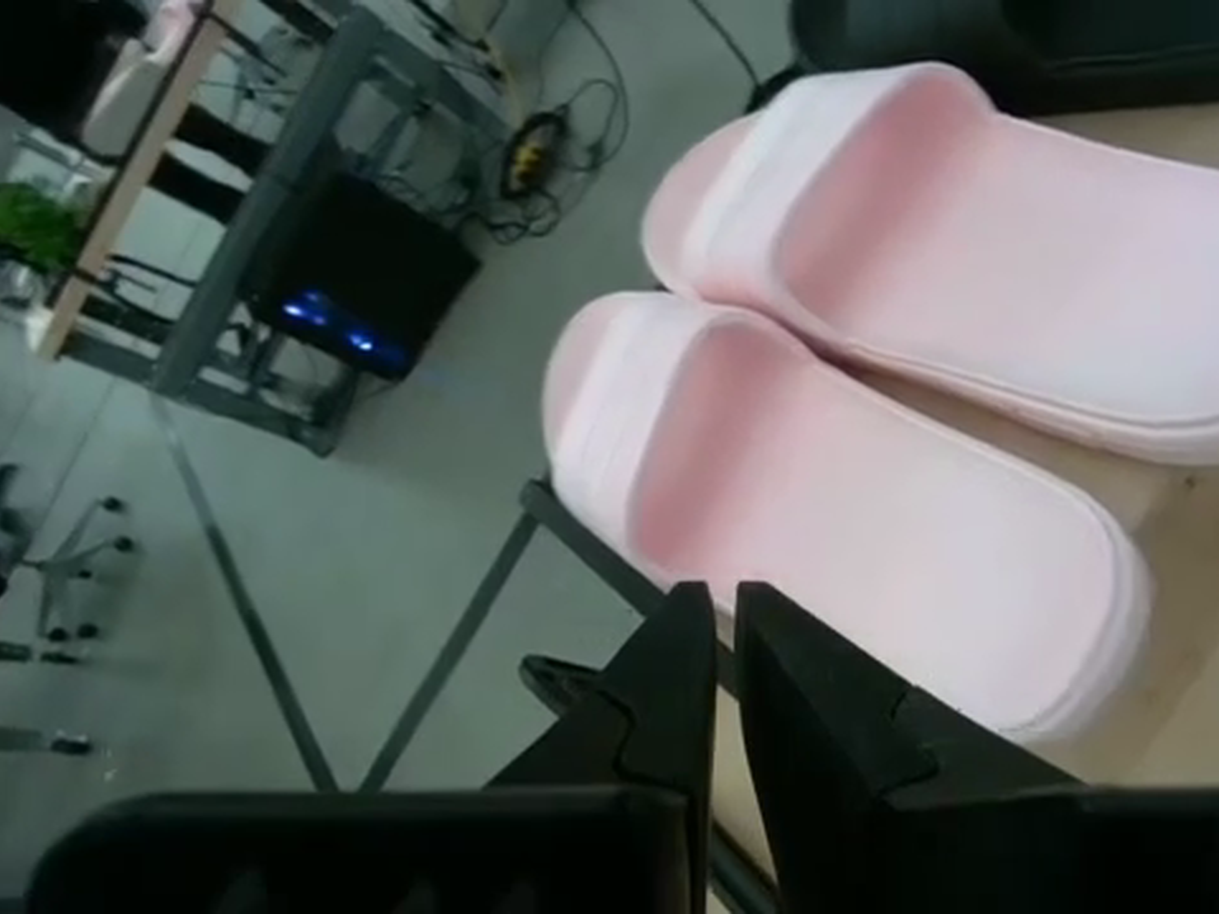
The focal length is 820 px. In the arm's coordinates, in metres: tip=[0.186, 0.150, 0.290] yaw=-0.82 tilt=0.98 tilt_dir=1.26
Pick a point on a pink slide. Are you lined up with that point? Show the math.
Pink slide: at (1131, 293)
Where the gripper would land if lowered straight down: (991, 730)
Offset right in the image ~ 0.057 m
Offset up in the image ~ 0.107 m
Image right, in the arm's axes = (cos(yaw), sin(yaw)) = (cos(-0.82), sin(-0.82)) = (0.682, -0.731)
Image up, in the arm's axes = (-sin(yaw), cos(yaw)) = (0.731, 0.682)
Move = offset right * image right + offset up * image up = 0.057 * (0.682, -0.731) + 0.107 * (0.731, 0.682) = (0.117, 0.031) m
Goal = tip + move = (0.186, 0.150) + (0.117, 0.031) = (0.303, 0.181) m
Distance to move = sqrt(0.117**2 + 0.031**2) = 0.121 m
Lined up (within 0.02 m)? 0.121 >= 0.02, so no
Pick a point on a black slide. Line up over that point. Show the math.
Black slide: at (1065, 54)
Where the gripper would land if lowered straight down: (991, 730)
Offset right in the image ~ 0.062 m
Offset up in the image ~ 0.200 m
Image right, in the arm's axes = (cos(yaw), sin(yaw)) = (cos(-0.82), sin(-0.82)) = (0.682, -0.731)
Image up, in the arm's axes = (-sin(yaw), cos(yaw)) = (0.731, 0.682)
Move = offset right * image right + offset up * image up = 0.062 * (0.682, -0.731) + 0.200 * (0.731, 0.682) = (0.188, 0.091) m
Goal = tip + move = (0.186, 0.150) + (0.188, 0.091) = (0.374, 0.241) m
Distance to move = sqrt(0.188**2 + 0.091**2) = 0.209 m
Lined up before the move (within 0.02 m)? 0.209 >= 0.02, so no
